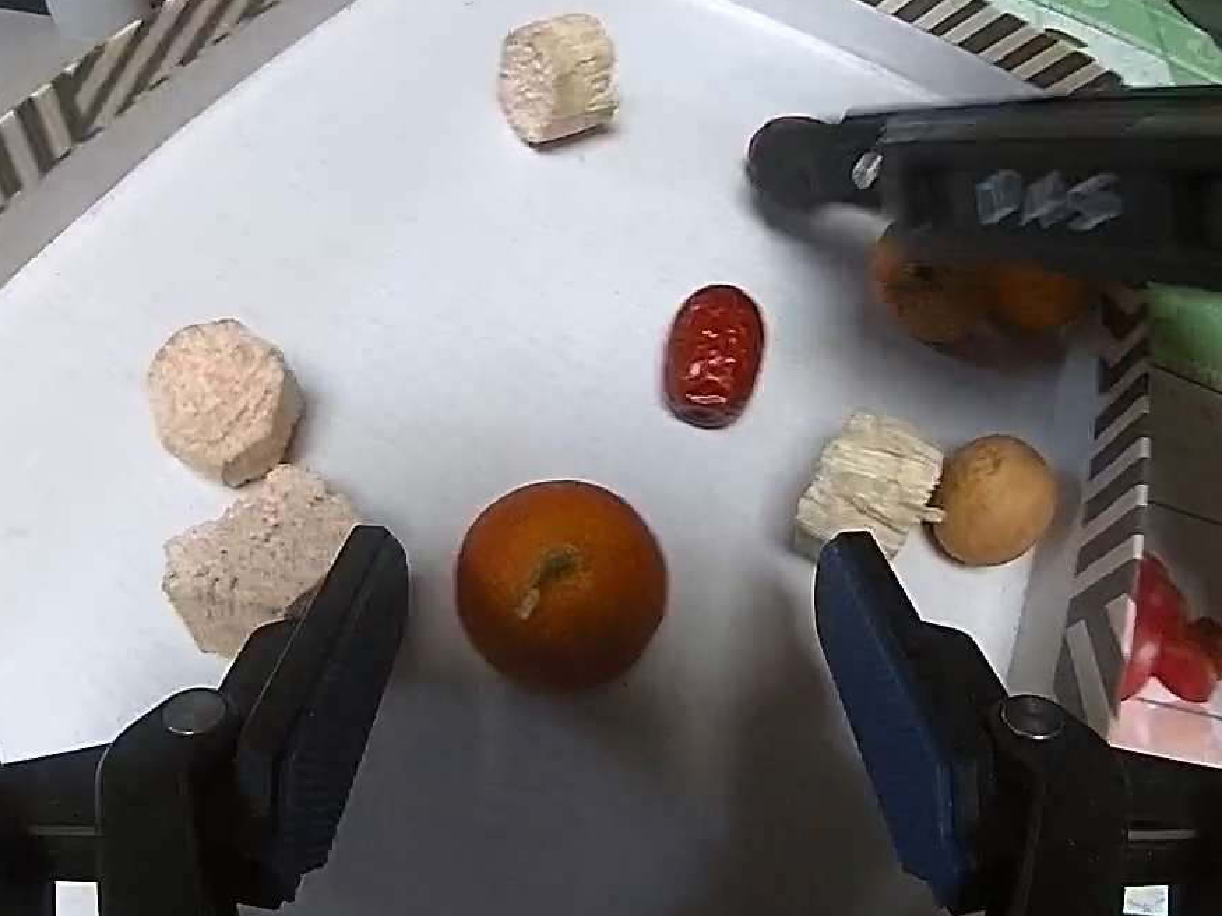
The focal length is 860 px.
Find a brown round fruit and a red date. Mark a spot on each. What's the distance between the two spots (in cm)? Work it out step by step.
Brown round fruit: pixel (560, 575), depth ≈ 11.9 cm
Red date: pixel (715, 348), depth ≈ 16.2 cm
Gap across the image ≈ 4.2 cm
Depth gap = 16.2 - 11.9 = 4.3 cm
Straight-line distance = √(gap across the image² + depth gap²) = √(4.2² + 4.3²) = 6.0 cm
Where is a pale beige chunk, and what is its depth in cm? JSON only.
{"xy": [226, 398], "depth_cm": 13.1}
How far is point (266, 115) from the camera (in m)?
0.20
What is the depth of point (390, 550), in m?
0.11
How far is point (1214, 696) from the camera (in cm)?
14.3
